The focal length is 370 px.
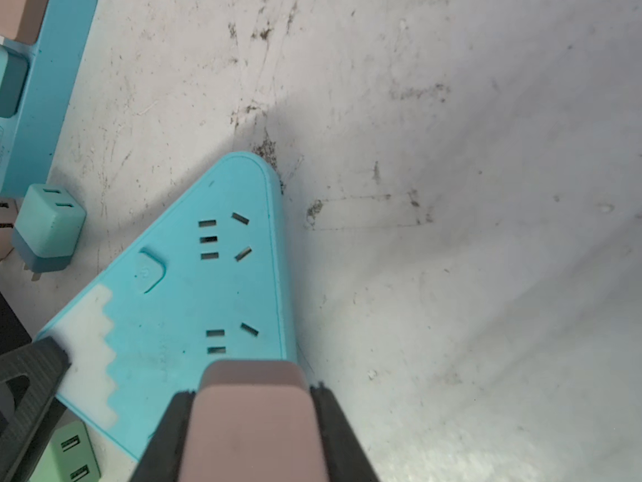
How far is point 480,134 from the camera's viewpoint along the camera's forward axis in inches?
5.90

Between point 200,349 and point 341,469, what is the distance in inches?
4.07

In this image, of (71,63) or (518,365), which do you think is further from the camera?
(71,63)

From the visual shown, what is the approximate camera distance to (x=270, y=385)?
0.09 m

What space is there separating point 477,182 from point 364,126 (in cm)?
4.8

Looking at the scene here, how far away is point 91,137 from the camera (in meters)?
0.23

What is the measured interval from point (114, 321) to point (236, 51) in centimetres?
14.1

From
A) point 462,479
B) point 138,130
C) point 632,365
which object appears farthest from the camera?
point 138,130

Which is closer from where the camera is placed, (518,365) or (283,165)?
(518,365)

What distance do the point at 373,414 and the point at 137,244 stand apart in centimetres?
12.3

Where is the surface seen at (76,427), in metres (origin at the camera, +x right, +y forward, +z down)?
(-0.165, 0.242, 0.118)

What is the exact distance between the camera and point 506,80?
14.6 cm

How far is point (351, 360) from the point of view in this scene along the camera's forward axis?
0.17 meters

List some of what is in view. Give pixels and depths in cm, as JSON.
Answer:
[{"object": "table", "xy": [473, 162], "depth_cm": 15.2}, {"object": "pink plug", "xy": [250, 448], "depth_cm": 7.3}, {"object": "teal triangular socket", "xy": [228, 293], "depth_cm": 15.8}]

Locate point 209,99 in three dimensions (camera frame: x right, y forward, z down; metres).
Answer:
(-0.061, 0.194, -0.073)

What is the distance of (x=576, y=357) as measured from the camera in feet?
0.48

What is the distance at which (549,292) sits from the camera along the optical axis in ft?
0.48

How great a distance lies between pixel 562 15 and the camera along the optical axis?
138 mm
